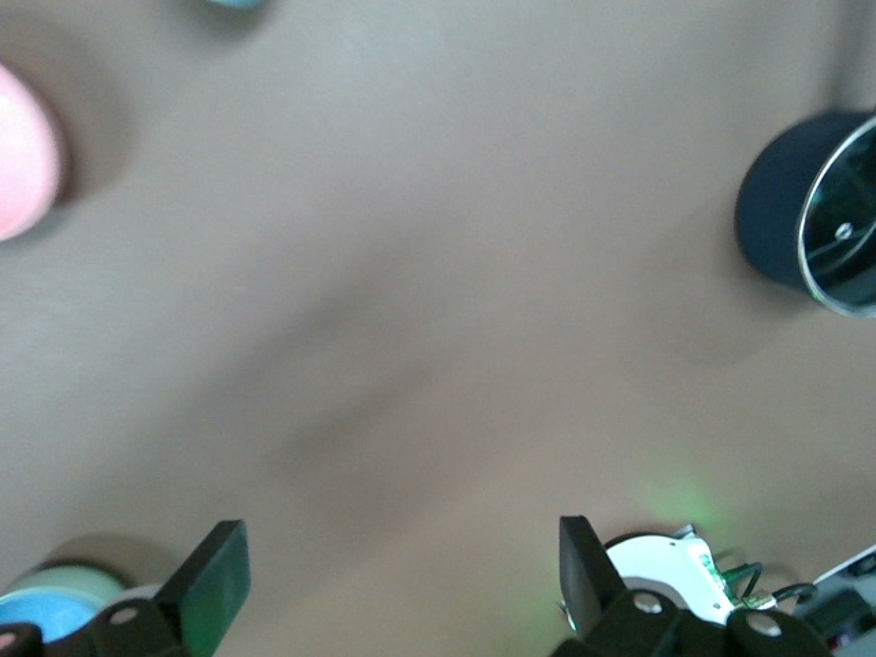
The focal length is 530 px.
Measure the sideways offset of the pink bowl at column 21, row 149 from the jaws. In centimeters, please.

Approximately 29.3 cm to the left.

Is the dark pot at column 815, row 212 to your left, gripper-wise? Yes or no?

no

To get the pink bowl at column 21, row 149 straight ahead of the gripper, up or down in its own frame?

Move up.

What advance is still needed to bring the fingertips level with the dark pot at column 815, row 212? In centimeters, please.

Close to 26.4 cm.

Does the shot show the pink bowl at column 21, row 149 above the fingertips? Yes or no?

Yes.

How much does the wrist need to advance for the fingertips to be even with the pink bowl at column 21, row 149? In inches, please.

Approx. 9.6 in.

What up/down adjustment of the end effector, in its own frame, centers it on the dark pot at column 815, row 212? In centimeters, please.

Move 12.3 cm up.

